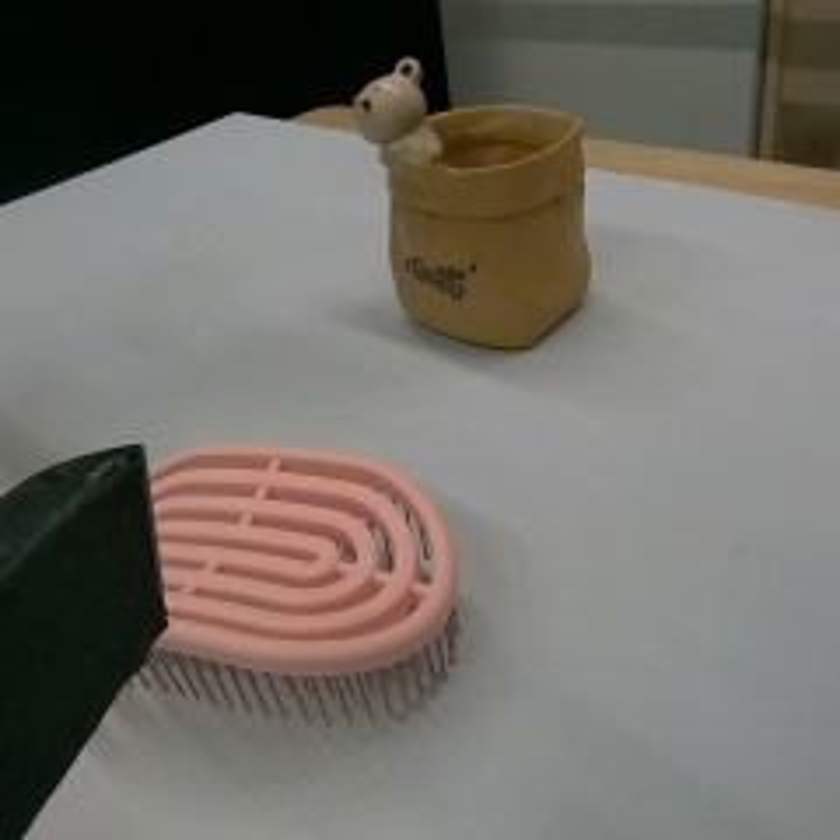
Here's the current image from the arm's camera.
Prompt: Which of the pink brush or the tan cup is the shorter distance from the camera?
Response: pink brush

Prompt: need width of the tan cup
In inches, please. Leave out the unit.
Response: 2.9

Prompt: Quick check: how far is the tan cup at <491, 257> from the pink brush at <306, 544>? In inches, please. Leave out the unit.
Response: 5.4

